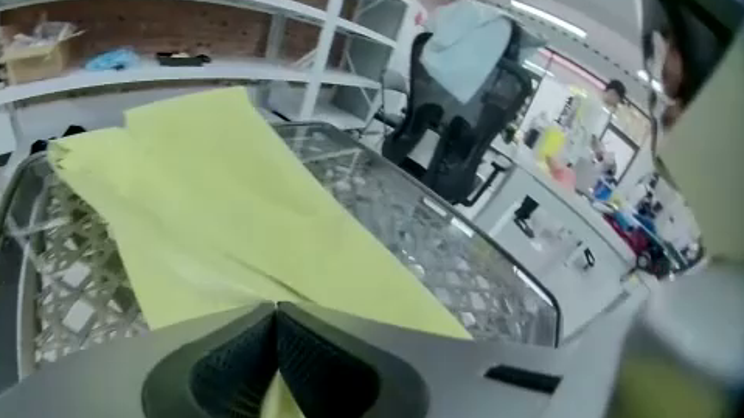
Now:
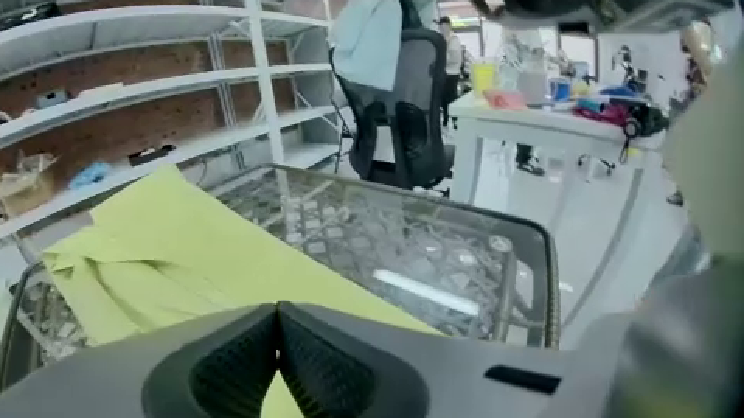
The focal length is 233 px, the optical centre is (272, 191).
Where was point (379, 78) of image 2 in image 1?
[459, 88]
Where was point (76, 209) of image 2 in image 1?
[84, 92]
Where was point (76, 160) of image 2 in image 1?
[100, 40]
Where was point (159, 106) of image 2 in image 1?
[206, 11]
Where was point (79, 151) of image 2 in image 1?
[106, 31]
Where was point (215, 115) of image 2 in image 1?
[257, 42]
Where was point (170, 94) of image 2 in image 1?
[223, 2]
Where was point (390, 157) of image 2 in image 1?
[425, 162]
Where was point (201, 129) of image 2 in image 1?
[239, 51]
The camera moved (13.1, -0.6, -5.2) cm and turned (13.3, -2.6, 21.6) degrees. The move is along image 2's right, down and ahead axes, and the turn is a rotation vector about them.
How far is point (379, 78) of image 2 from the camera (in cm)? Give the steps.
Match in image 1: (459, 88)
Lens distortion: too large to triangulate
Depth by eye: about 74.4 cm
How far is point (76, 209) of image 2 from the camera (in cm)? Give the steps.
Match in image 1: (84, 92)
Lens distortion: too large to triangulate
Depth by eye: about 142.1 cm
